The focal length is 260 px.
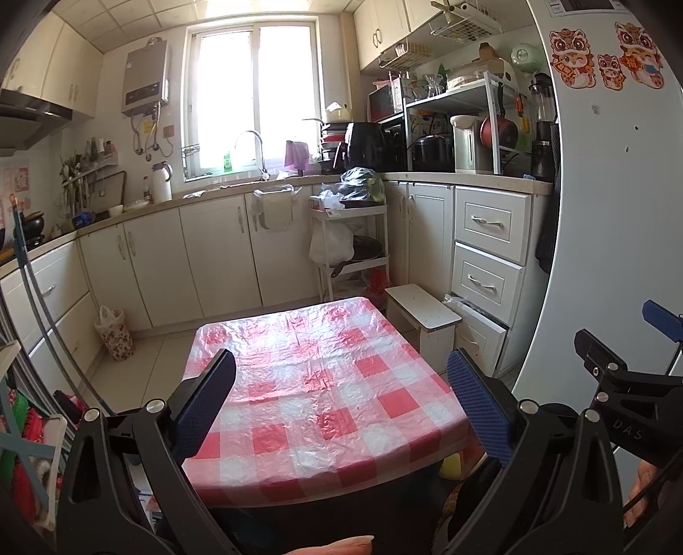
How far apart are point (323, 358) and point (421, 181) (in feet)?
2.882

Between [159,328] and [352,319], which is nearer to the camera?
[352,319]

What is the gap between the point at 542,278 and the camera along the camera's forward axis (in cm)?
71.7

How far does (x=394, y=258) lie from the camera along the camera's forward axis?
140.5cm

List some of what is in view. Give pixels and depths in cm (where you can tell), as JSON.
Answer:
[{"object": "floral bin", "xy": [114, 333]}, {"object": "red-and-white checked plastic cover", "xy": [316, 384], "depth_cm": 45.9}]

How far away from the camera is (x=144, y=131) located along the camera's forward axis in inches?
49.84

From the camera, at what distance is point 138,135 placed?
1.258 m

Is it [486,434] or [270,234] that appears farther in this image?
[270,234]

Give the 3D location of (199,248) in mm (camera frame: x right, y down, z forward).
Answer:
(-750, -155, 1262)

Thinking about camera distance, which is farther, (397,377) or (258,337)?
(258,337)

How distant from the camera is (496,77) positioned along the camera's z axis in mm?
695

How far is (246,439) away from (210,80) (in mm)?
2214

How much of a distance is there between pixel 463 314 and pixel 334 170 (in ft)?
3.512

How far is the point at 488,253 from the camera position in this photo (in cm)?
79.3

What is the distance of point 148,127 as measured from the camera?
1270mm

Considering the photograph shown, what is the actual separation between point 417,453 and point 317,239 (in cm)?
107.8

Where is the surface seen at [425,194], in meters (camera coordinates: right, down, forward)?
(0.366, -0.358, 1.055)

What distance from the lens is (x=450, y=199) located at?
91.6 centimetres
